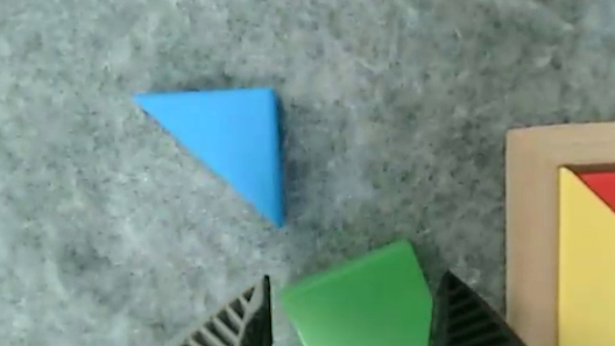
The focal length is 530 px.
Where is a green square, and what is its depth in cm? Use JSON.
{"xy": [367, 338], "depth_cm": 12.3}
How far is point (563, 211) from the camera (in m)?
0.112
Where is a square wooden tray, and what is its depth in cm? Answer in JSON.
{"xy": [528, 240], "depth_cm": 11.5}
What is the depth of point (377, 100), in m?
0.119
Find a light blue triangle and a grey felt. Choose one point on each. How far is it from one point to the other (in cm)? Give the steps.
Light blue triangle: pixel (231, 140), depth ≈ 11.7 cm
Grey felt: pixel (75, 18), depth ≈ 11.9 cm
Gap across the image ≈ 4.5 cm
Depth gap = 11.9 - 11.7 = 0.2 cm
Distance = √(gap across the image² + depth gap²) = √(4.5² + 0.2²) = 4.5 cm
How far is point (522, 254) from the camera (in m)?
0.116
